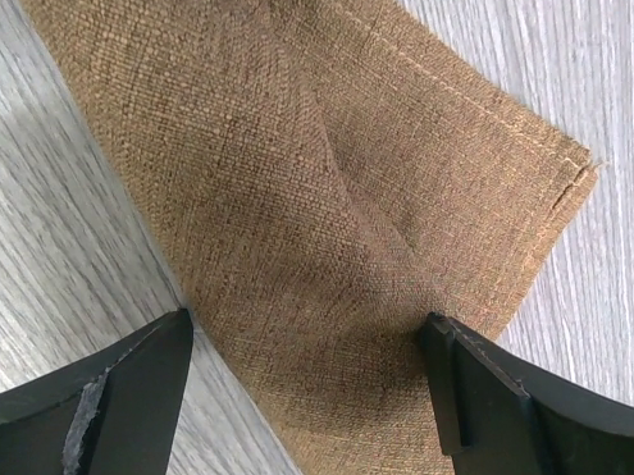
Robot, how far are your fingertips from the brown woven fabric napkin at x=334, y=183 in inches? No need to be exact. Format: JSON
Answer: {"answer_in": 2}
